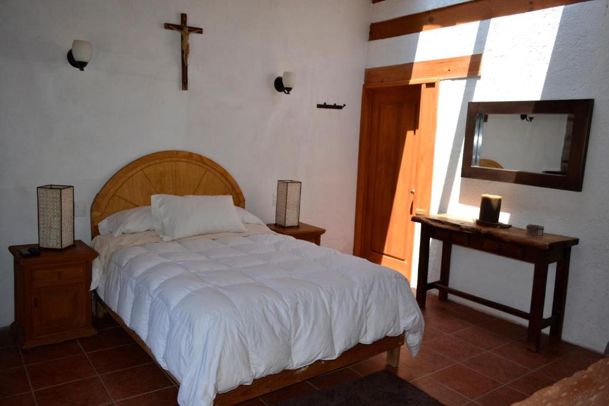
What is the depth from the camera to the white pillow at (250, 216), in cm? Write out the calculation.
Opposite edges: (235, 206), (265, 225)
Actual span across the view ≈ 30.3 cm
Span in pixels = sqrt((265 - 235)^2 + (225 - 206)^2) = 36 px
Focal length ≈ 470 px
Depth = focal length * actual span / span in pixels = 470 * 30.3 / 36 = 395.6 cm
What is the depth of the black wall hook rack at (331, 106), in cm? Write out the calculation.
Opposite edges: (316, 105), (345, 106)
Actual span across the view ≈ 30.7 cm
Span in pixels = sqrt((345 - 316)^2 + (106 - 105)^2) = 29 px
Depth = focal length * actual span / span in pixels = 470 * 30.7 / 29 = 497.6 cm
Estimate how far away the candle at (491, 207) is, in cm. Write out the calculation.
Opposite edges: (492, 194), (488, 223)
Actual span across the view ≈ 23.2 cm
Span in pixels = sqrt((492 - 488)^2 + (223 - 194)^2) = 29 px
Depth = focal length * actual span / span in pixels = 470 * 23.2 / 29 = 376.0 cm
